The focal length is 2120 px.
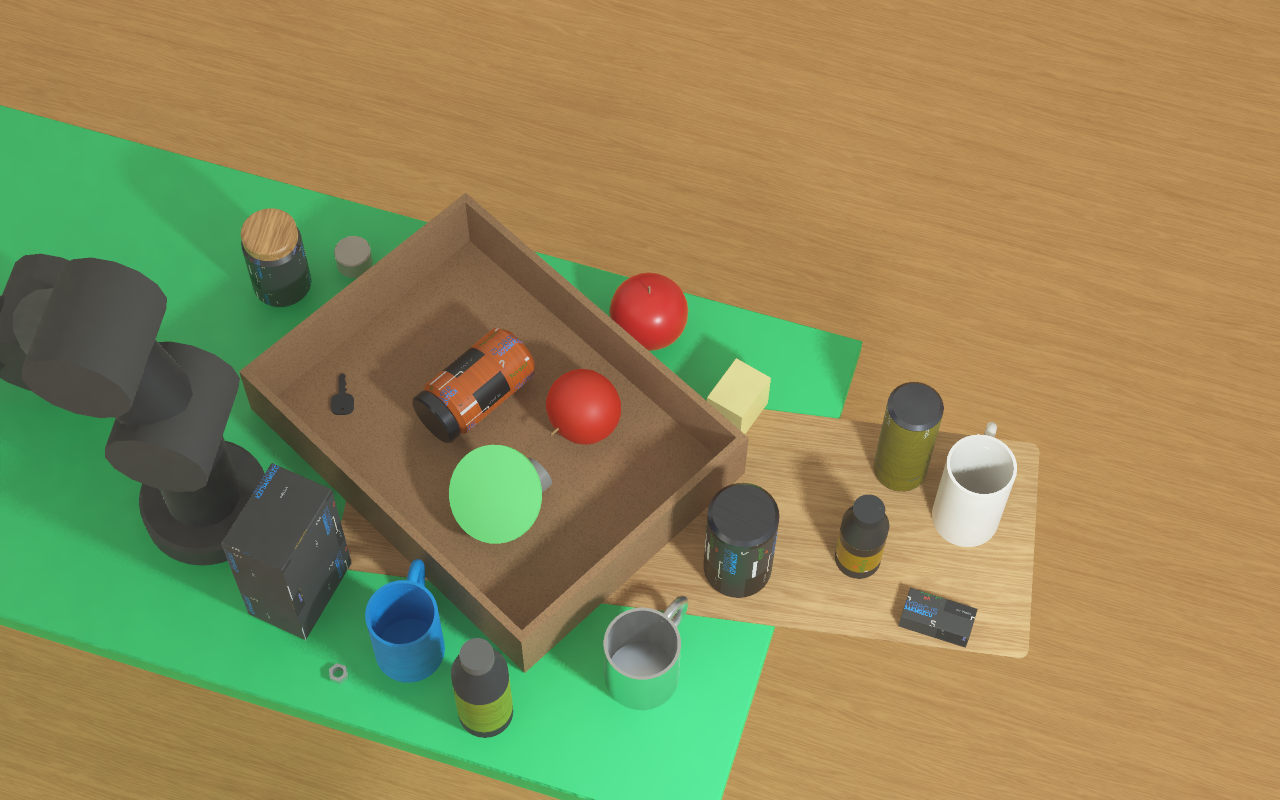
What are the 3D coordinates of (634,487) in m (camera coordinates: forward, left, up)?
(2.085, 0.005, -0.086)

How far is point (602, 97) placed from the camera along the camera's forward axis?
343.0 cm

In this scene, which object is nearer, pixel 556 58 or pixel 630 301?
pixel 630 301

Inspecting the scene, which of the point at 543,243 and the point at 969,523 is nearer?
the point at 969,523

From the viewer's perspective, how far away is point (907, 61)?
11.385ft

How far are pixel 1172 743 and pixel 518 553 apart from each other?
124.6cm

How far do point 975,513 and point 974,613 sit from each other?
0.095 meters

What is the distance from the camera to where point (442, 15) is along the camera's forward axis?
3510 millimetres

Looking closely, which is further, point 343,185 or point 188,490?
point 343,185

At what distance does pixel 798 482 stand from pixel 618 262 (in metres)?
1.236

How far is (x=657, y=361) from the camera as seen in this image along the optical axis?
207.1cm

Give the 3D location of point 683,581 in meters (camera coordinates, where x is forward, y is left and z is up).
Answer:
(2.039, -0.042, -0.175)

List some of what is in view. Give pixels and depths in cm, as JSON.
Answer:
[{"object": "block", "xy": [741, 395], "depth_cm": 208.0}, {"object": "nut", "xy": [334, 670], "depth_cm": 199.0}]

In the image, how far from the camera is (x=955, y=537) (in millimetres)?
2047

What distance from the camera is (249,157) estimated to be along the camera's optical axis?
336.8 cm

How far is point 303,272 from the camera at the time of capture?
215.8cm

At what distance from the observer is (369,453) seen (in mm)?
2101

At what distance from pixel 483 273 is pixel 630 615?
446 mm
